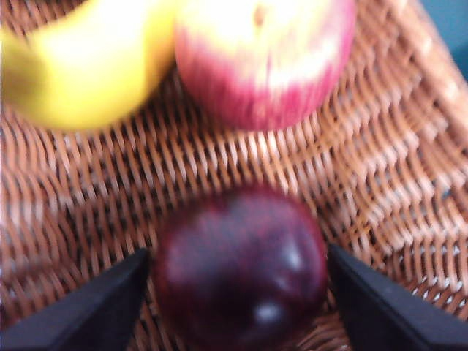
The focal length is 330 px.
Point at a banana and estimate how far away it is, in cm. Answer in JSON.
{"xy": [88, 66], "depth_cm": 10.9}
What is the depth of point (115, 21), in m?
0.121
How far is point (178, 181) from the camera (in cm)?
16.1
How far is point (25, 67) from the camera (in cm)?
8.7
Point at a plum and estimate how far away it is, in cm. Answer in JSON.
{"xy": [241, 278], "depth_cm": 9.2}
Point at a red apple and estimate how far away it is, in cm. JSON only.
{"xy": [263, 59], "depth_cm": 10.9}
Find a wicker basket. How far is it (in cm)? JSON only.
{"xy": [380, 161], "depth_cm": 14.8}
